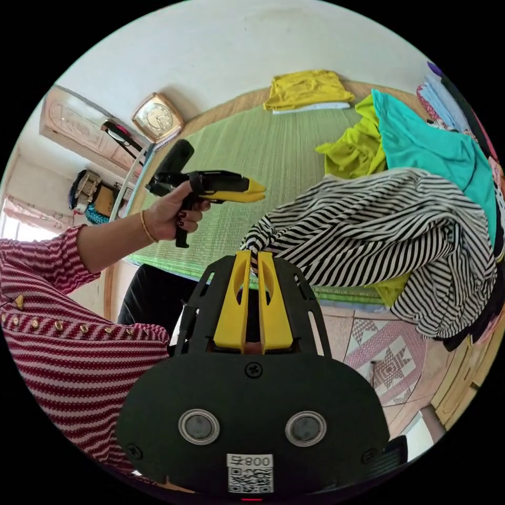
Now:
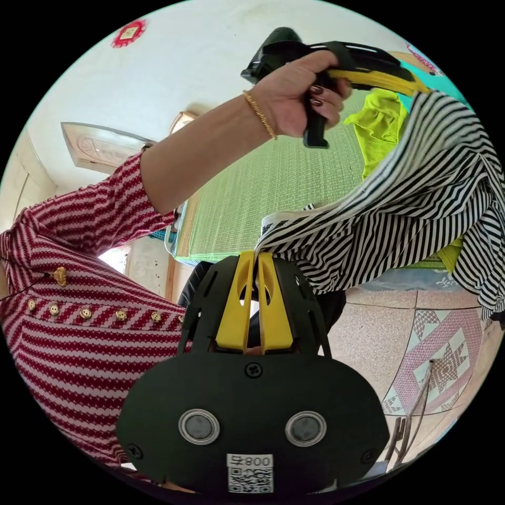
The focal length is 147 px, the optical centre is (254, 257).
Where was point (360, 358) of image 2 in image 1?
hidden
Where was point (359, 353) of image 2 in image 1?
hidden
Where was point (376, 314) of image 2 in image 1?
[350, 324]
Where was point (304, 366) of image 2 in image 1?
on the gripper
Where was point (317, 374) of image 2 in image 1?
on the gripper
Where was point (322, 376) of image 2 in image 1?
on the gripper
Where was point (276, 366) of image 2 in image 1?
on the gripper
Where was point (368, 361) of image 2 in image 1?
hidden
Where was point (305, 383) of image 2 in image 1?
on the gripper
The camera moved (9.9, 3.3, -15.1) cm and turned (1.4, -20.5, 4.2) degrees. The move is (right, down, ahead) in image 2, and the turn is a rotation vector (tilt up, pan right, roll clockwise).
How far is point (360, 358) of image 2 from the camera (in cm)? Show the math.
Match in image 1: hidden, so can't triangulate
Depth ≈ 53.1 cm
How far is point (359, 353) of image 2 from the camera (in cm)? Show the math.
Match in image 1: hidden, so can't triangulate
Depth ≈ 54.4 cm
